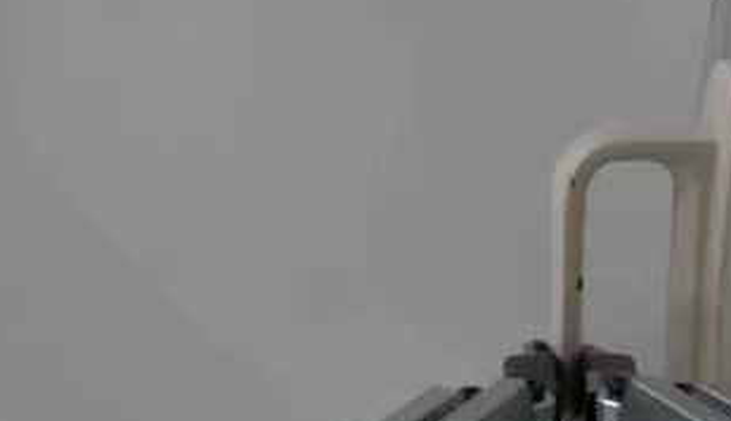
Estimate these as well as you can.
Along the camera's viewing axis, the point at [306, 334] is 70.2 centimetres out.
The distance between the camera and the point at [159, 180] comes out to 69.8 centimetres.
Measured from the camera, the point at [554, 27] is 55.6 centimetres away.
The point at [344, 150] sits 63.9 centimetres from the camera.
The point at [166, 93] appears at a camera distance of 67.1 centimetres.
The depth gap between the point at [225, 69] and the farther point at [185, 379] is 10.3 centimetres.
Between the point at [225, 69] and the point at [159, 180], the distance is 11.6 centimetres.
